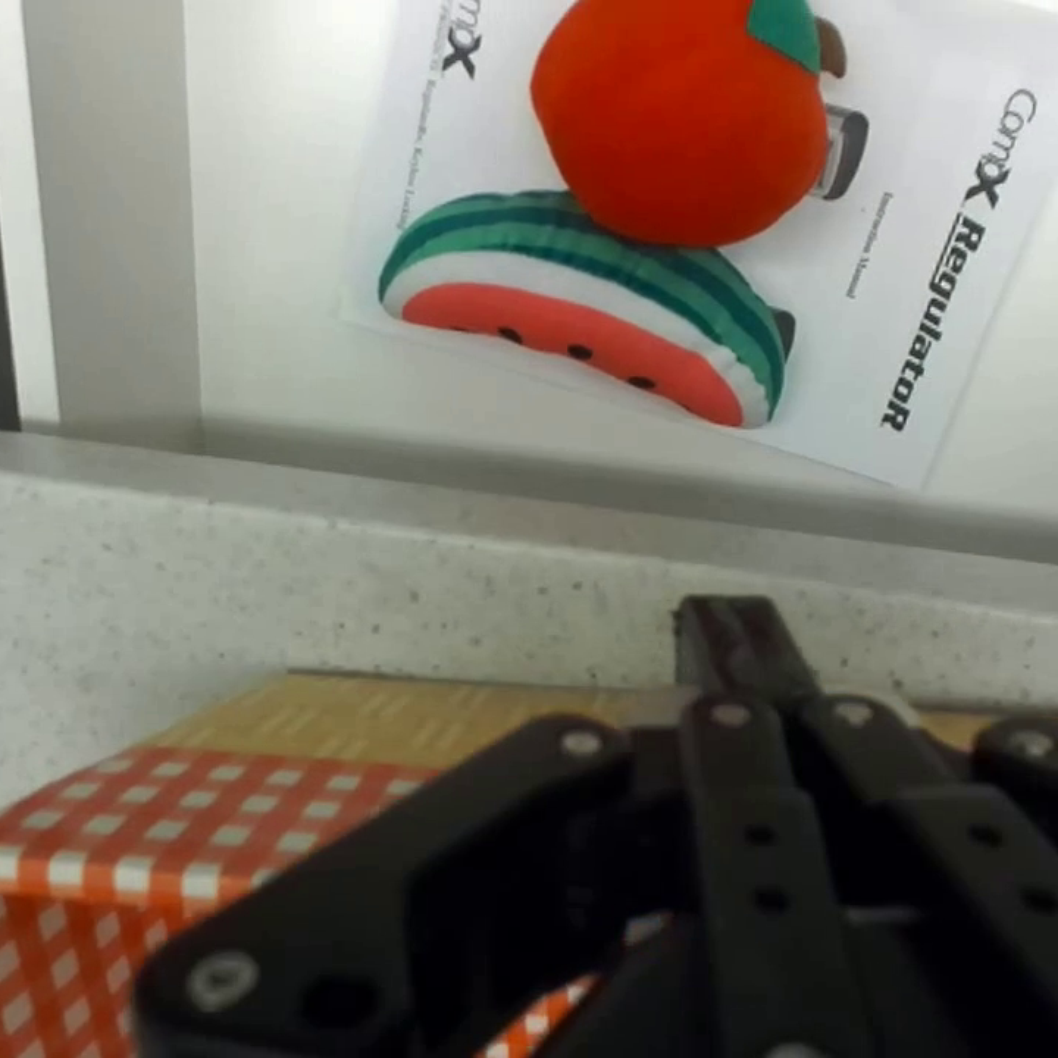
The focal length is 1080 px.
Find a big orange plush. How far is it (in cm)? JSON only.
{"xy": [679, 112], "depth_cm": 27.0}
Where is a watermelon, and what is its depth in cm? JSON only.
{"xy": [503, 269], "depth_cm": 31.7}
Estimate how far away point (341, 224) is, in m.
0.383
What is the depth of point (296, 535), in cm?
24.4
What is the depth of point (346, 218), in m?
0.382
